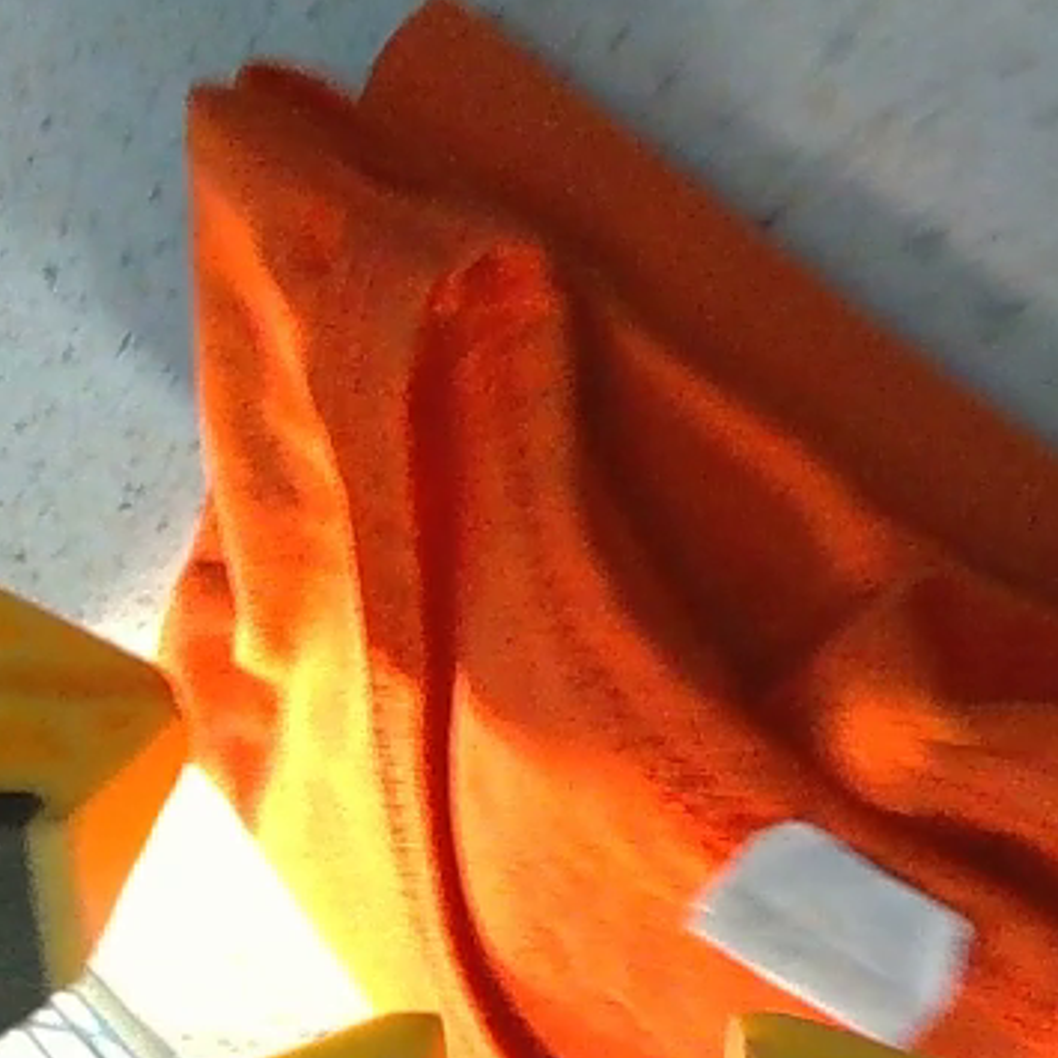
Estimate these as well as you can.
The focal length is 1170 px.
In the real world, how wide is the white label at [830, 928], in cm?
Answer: 1.5 centimeters
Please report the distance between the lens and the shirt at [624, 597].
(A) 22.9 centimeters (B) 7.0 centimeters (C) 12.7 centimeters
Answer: C
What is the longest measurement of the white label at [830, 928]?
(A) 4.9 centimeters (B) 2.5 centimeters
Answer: B
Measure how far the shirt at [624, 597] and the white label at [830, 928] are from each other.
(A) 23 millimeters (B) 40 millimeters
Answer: B
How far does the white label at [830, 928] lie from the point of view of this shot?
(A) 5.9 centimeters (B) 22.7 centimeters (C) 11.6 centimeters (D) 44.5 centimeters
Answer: C
